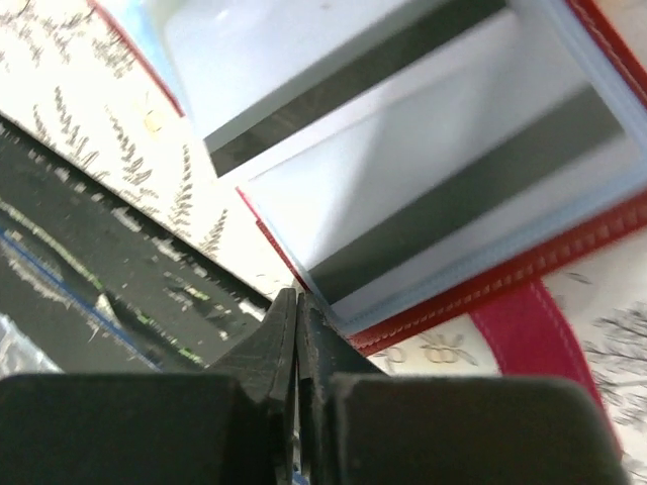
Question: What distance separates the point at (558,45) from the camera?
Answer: Depth: 9.3cm.

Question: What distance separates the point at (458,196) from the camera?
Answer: It's 11.0cm away.

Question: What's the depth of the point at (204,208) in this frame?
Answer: It's 16.1cm away.

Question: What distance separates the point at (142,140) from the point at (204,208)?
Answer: I get 3.7cm.

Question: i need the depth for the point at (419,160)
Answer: About 11.1cm.

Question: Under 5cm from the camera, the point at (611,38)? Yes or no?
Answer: no

